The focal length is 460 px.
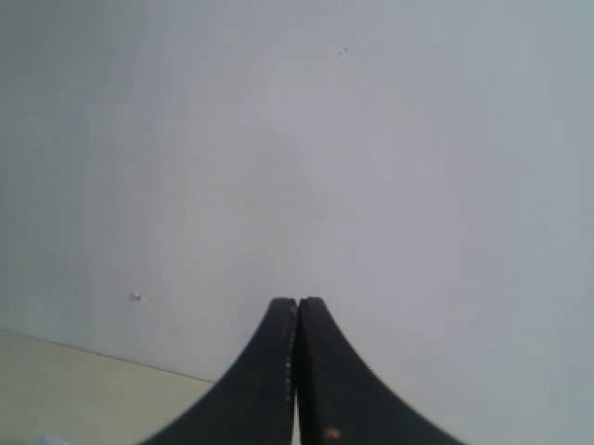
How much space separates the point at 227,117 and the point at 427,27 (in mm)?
277

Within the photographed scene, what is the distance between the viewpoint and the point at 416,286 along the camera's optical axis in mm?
599

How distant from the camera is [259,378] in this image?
0.08m

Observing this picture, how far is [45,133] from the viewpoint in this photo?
0.73 meters

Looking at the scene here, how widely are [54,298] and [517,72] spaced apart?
79.9 cm

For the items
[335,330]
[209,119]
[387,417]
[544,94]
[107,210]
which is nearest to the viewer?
[387,417]

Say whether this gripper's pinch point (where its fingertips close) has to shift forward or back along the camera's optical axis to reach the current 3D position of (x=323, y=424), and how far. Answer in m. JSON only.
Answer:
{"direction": "back", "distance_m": 0.054}

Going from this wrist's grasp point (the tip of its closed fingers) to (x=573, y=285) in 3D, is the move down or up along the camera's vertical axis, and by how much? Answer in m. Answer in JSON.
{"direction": "down", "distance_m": 0.062}

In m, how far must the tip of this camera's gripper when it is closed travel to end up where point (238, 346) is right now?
0.63

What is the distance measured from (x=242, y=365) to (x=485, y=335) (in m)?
0.58

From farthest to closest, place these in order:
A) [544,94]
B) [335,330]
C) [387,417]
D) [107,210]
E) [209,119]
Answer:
[107,210] > [209,119] > [544,94] > [335,330] > [387,417]

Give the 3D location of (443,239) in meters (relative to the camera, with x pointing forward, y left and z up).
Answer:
(0.574, -0.185, -0.044)

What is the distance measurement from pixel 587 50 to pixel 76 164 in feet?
2.31

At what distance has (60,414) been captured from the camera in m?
0.67

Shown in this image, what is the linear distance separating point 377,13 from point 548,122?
0.23 metres

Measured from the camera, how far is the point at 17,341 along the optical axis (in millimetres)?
836

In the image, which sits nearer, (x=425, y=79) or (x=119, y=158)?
(x=425, y=79)

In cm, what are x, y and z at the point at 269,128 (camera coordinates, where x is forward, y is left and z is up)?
(61.4, 3.5, 10.3)

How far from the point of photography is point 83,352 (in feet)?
2.67

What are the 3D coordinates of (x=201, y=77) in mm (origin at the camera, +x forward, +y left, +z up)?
(626, 128, 174)

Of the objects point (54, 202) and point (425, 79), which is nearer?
point (425, 79)

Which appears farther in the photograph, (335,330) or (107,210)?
(107,210)

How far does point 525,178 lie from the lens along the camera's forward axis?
20.80 inches

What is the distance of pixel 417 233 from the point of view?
582 mm

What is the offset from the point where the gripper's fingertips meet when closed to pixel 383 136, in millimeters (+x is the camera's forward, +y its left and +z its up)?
(448, -110, 117)

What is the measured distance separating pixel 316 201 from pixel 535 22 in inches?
12.58

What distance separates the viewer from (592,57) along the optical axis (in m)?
0.48
